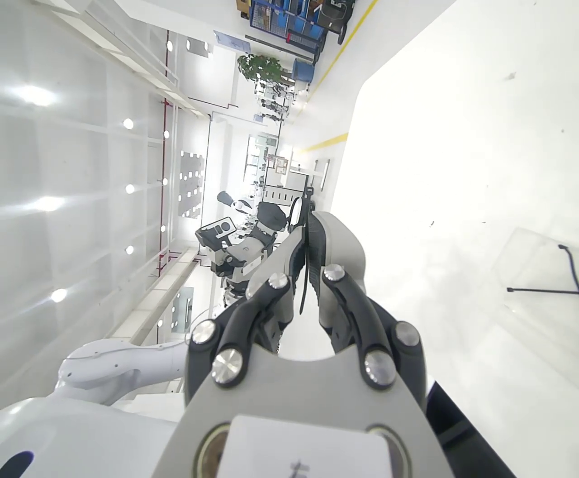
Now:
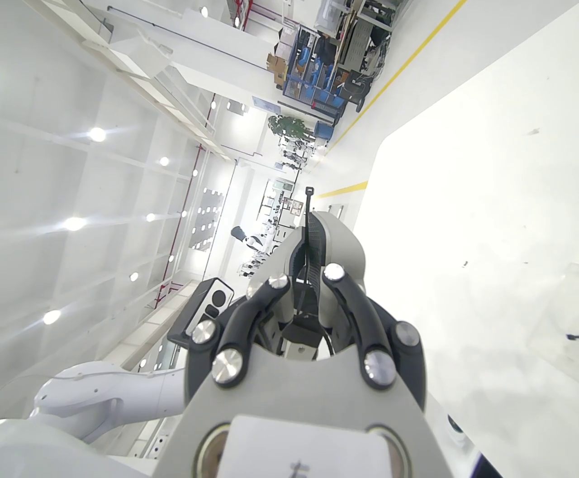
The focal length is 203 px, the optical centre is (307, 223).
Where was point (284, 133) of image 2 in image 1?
[258, 77]
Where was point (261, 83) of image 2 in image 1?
[222, 11]
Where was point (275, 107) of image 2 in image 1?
[244, 44]
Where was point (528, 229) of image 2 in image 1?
[490, 188]
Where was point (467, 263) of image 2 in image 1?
[434, 223]
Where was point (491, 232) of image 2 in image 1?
[457, 192]
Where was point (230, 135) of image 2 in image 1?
[197, 83]
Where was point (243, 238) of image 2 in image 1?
[231, 203]
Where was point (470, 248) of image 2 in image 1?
[437, 208]
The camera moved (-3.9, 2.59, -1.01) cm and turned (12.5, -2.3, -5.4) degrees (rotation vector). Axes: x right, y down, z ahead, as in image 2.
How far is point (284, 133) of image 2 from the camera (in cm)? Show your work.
In image 1: (258, 77)
Lens distortion: small
Corrected for the turn = (258, 77) rotated by (-12.5, 2.3, 5.4) degrees = (282, 134)
Shift in x = 282 - 284 = -2 px, too small to triangulate
Depth ~ 586.5 cm
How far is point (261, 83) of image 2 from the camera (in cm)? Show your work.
In image 1: (222, 11)
Lens distortion: small
Corrected for the turn = (222, 11) rotated by (-12.5, 2.3, 5.4) degrees = (260, 84)
Shift in x = 260 - 261 = -1 px, too small to triangulate
Depth ~ 456.1 cm
